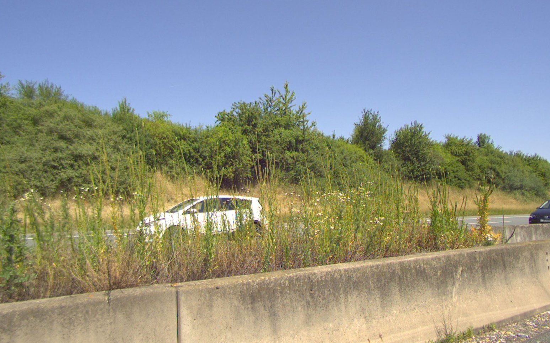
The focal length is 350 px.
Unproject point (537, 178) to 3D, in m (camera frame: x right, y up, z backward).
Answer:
(40.64, -1.13, -56.41)

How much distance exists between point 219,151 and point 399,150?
1017 inches

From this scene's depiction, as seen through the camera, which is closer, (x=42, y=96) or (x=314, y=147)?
(x=42, y=96)

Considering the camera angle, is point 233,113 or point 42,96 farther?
point 233,113

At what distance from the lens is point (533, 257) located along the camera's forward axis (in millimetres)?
4945

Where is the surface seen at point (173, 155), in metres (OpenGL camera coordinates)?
(-8.05, 1.20, -27.38)

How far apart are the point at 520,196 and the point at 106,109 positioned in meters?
54.2

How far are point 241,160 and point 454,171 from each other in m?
33.5

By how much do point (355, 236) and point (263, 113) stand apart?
30856 millimetres

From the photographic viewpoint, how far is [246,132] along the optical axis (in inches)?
1211

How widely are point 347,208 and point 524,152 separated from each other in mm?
87263

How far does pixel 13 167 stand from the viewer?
1955cm

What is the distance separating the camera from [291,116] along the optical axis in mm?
35154

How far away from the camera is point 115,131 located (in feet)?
83.1

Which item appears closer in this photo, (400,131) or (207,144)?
(207,144)

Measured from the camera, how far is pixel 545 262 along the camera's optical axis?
16.8 feet

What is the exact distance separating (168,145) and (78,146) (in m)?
7.26

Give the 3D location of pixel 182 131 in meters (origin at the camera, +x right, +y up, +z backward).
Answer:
(-7.61, 3.17, -28.55)

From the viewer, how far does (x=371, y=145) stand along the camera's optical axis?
42.0 m

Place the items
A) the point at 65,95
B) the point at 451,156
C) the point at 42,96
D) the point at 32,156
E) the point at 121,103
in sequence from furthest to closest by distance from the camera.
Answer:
the point at 451,156
the point at 121,103
the point at 65,95
the point at 42,96
the point at 32,156

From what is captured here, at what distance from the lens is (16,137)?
2188 cm

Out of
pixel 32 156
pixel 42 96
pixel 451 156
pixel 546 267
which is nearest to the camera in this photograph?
pixel 546 267

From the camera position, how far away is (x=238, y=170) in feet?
93.9
